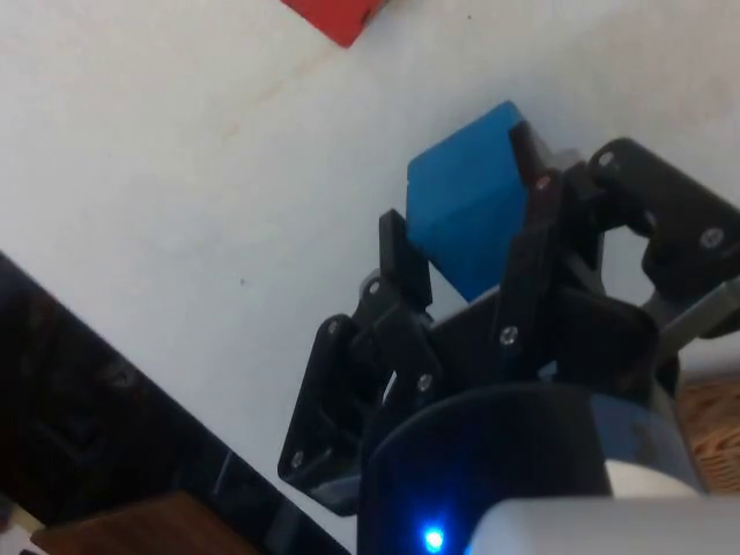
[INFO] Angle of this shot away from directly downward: 44 deg
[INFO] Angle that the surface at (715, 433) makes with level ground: 2 deg
